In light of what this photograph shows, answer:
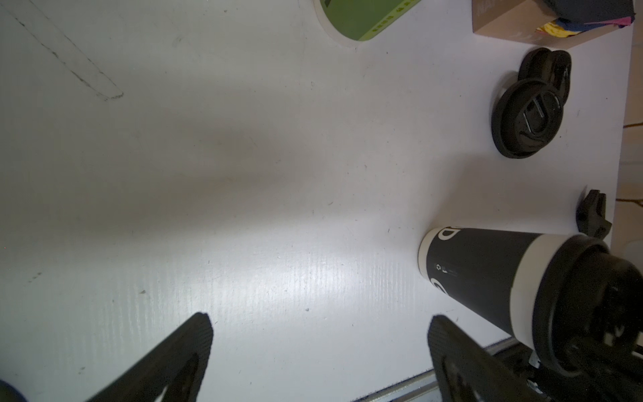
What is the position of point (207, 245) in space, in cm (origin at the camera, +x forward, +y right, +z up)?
(16.9, -8.6, -3.1)

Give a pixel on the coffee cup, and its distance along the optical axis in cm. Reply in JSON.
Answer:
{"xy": [487, 275], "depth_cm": 17.5}

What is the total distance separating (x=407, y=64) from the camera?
0.741ft

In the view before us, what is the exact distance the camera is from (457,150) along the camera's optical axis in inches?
10.27

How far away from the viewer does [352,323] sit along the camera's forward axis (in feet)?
0.730

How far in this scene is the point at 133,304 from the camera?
0.506 ft

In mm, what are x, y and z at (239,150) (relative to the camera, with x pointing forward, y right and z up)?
(173, -63, 37)

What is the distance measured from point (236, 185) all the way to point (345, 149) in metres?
0.099

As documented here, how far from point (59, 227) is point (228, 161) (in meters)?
0.106

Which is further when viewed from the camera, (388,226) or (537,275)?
(388,226)

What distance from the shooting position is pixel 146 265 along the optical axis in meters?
0.155

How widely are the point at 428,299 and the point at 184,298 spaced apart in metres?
0.247

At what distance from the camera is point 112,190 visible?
0.478 ft

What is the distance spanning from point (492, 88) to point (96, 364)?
447 millimetres

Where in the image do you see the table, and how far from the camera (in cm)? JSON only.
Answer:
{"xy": [243, 174], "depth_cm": 17.5}

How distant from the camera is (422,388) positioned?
0.262 metres

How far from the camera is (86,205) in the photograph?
0.141m

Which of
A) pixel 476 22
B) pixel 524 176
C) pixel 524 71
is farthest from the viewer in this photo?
pixel 524 176

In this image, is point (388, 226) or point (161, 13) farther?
point (388, 226)
